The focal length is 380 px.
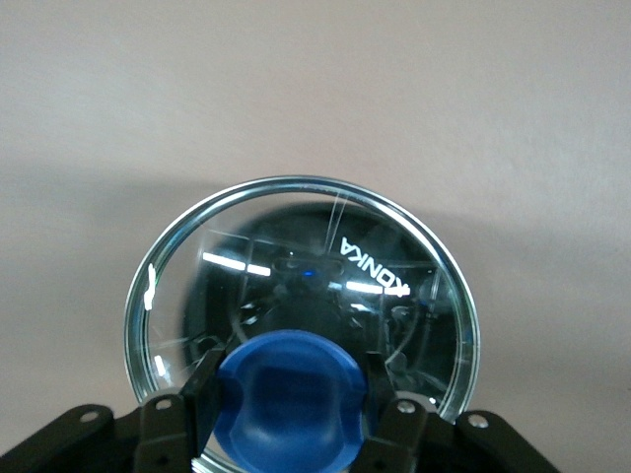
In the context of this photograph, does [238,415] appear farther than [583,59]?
No

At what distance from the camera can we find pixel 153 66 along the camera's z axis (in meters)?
0.280

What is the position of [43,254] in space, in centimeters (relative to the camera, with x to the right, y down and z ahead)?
(-22.2, 1.1, 30.6)

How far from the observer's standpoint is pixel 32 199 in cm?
29.9

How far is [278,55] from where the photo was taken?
10.86 inches

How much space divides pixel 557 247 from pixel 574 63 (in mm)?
133

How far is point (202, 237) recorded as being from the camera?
22.0 centimetres

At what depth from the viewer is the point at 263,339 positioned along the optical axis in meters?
0.147

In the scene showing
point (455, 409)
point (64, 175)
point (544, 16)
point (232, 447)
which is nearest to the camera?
point (232, 447)

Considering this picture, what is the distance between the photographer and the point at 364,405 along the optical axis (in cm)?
14.1

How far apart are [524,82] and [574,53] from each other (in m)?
0.038

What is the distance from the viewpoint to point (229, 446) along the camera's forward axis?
141 mm

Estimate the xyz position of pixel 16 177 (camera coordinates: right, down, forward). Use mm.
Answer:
(-237, -49, 297)

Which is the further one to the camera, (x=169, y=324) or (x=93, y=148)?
(x=93, y=148)

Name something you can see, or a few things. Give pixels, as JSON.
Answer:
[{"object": "clear glass lid", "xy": [307, 257]}]

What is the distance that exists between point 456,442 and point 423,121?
0.229 m

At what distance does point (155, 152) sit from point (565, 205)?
12.31 inches

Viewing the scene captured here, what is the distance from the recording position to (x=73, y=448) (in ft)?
0.307
